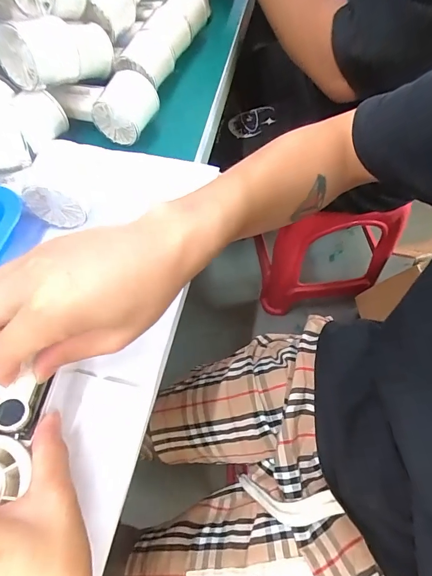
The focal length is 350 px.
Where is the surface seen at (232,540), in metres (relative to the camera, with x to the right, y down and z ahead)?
(0.019, 0.291, 0.402)

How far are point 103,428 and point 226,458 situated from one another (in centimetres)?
26.9

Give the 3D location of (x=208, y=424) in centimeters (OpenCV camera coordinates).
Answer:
(-0.9, 17.8, 45.5)

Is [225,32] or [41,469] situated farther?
[225,32]

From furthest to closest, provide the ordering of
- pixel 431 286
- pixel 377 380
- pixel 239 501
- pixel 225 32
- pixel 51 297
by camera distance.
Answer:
pixel 225 32
pixel 239 501
pixel 377 380
pixel 431 286
pixel 51 297

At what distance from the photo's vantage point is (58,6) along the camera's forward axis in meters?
0.364

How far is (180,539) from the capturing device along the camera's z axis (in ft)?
1.401

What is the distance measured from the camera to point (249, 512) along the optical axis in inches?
16.66

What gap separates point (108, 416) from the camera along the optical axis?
26.0cm

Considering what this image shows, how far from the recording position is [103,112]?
377mm

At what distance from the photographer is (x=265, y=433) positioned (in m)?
0.436

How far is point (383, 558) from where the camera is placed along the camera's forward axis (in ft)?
1.065

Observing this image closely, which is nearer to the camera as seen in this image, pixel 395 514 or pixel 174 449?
pixel 395 514

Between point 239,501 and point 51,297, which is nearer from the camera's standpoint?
point 51,297

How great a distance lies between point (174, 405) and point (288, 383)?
16.2 cm

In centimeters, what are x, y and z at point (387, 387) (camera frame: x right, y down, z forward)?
(17.2, 10.0, 34.9)

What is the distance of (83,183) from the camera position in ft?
1.316

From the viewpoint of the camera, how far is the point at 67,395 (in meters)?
0.261

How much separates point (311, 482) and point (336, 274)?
0.926 metres

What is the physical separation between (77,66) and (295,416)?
45.4 centimetres

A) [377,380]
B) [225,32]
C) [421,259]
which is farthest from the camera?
[421,259]

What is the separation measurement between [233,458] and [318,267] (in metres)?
0.887

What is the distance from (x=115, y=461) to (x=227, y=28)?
0.635m
